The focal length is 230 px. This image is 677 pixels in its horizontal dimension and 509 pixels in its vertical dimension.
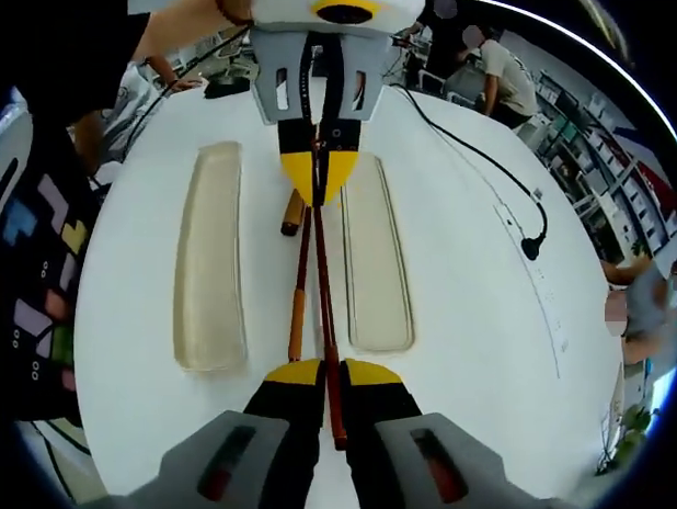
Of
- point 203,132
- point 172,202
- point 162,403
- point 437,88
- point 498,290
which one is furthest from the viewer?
point 437,88

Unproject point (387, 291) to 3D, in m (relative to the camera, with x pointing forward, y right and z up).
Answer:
(0.195, 0.042, -0.032)

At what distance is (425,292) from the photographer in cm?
20.1

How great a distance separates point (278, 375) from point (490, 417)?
0.701ft

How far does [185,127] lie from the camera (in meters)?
0.27

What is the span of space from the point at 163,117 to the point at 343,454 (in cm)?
54.8

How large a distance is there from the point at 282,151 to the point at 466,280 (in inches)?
8.32

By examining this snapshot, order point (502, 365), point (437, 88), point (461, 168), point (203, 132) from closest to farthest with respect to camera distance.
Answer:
point (502, 365) → point (203, 132) → point (461, 168) → point (437, 88)

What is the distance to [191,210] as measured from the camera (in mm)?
196

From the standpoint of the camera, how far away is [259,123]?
0.29m

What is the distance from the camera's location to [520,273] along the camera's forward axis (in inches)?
9.50

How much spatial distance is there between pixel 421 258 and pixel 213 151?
10.49 inches

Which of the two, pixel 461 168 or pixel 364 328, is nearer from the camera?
pixel 364 328

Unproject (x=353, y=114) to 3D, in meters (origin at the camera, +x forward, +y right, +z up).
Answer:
(0.125, 0.009, 0.087)

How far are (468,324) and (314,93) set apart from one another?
46.3 cm

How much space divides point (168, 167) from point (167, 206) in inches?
3.00

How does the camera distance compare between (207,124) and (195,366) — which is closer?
(195,366)

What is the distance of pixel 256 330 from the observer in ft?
0.52

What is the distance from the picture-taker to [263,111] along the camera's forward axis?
11.2 cm

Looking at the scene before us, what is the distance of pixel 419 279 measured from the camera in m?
0.21

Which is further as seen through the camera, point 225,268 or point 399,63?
point 399,63

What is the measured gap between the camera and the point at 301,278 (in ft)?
0.59

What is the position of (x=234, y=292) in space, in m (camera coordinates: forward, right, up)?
(0.168, -0.082, -0.030)
